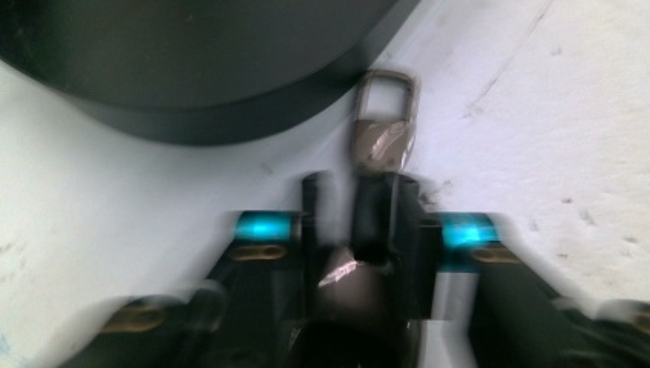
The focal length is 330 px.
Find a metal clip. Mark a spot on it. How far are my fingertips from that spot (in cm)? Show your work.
Where the fingertips would meet: at (353, 205), depth ~ 11.4 cm
Metal clip: at (385, 134), depth ~ 11.2 cm
Ahead = object depth - fingertip depth = 11.2 - 11.4 = -0.2 cm
Right of the fingertips ~ 1.1 cm
Down from the fingertips ~ -2.4 cm
Total distance = sqrt(ahead**2 + right**2 + down**2) = sqrt((-0.2)**2 + 1.1**2 + (-2.4)**2) = 2.6 cm
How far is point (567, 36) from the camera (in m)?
0.138
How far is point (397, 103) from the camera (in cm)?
12.5
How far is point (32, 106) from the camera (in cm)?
11.8
